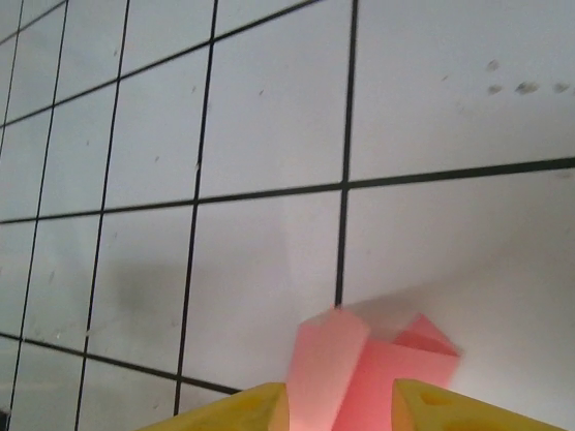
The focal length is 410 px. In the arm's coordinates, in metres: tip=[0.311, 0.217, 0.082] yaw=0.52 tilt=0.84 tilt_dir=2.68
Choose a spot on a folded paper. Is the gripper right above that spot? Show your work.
Folded paper: at (361, 382)
Spot straight below the gripper: (438, 377)
Error right in the picture ≈ -0.033 m
Error up in the picture ≈ -0.004 m
Picture right, in the arm's axes = (cos(yaw), sin(yaw)) = (cos(0.52), sin(0.52)) = (0.868, 0.497)
Picture up, in the arm's axes = (-sin(yaw), cos(yaw)) = (-0.497, 0.868)
Move = error right * picture right + error up * picture up = -0.033 * (0.868, 0.497) + (-0.004) * (-0.497, 0.868) = (-0.027, -0.020) m
New position = tip + move = (0.311, 0.217) + (-0.027, -0.020) = (0.284, 0.197) m
Length of the move = sqrt((-0.027)^2 + (-0.020)^2) = 0.034 m
Lined up (within 0.02 m)? 0.034 >= 0.02, so no
